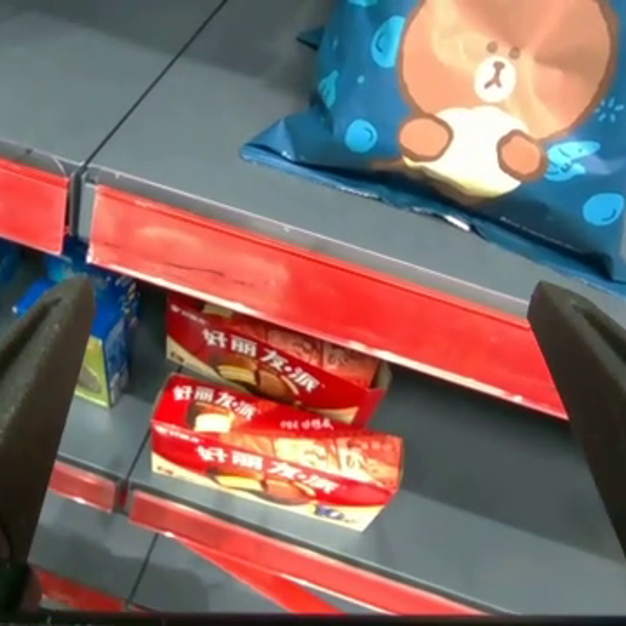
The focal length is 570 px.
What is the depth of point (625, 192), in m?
0.259
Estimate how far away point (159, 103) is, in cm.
31.8
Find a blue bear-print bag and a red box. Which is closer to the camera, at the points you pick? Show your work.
Blue bear-print bag: pixel (477, 120), depth ≈ 24.9 cm
Red box: pixel (237, 442), depth ≈ 52.3 cm
Compare the depths: 24.9 < 52.3
Closer: blue bear-print bag
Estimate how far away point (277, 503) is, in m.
0.585
